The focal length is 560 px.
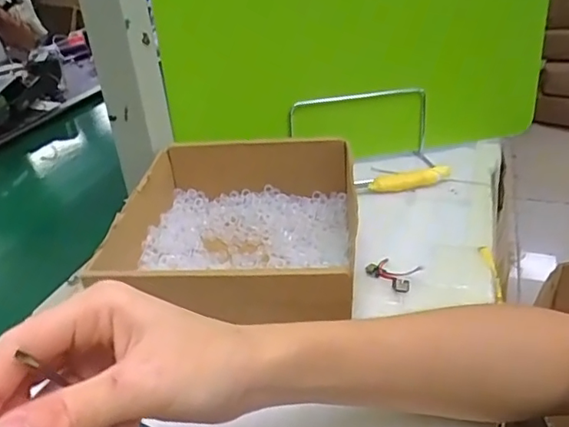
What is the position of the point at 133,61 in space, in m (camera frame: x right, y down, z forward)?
(-0.130, -0.130, 0.484)

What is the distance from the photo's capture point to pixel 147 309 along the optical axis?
8.99 inches

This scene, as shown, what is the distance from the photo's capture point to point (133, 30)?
1.560 feet

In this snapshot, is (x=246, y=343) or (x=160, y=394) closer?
(x=160, y=394)

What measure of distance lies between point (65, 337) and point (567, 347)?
256mm

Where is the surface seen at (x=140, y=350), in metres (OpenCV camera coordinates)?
(-0.054, 0.052, 0.212)

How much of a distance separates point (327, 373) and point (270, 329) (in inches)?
1.33

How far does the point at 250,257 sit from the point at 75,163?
0.618 meters

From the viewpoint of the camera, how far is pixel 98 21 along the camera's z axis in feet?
1.549

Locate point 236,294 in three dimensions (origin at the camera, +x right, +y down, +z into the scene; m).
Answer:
(-0.029, 0.049, 0.340)

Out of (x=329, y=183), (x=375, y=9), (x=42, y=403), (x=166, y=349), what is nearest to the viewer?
(x=42, y=403)

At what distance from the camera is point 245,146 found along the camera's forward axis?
508 millimetres

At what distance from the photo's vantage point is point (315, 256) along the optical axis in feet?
1.459

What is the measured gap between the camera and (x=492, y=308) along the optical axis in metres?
0.323

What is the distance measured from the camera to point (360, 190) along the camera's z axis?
55.1cm

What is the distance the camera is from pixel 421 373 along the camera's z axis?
28.2 centimetres

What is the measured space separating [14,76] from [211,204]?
576mm

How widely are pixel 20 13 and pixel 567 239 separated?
1631mm

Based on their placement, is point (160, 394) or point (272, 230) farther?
point (272, 230)

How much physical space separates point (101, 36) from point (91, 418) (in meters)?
0.370

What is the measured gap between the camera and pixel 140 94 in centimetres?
50.1

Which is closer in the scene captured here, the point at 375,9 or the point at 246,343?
the point at 246,343

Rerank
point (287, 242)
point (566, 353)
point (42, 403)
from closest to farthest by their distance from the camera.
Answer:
point (42, 403) < point (566, 353) < point (287, 242)
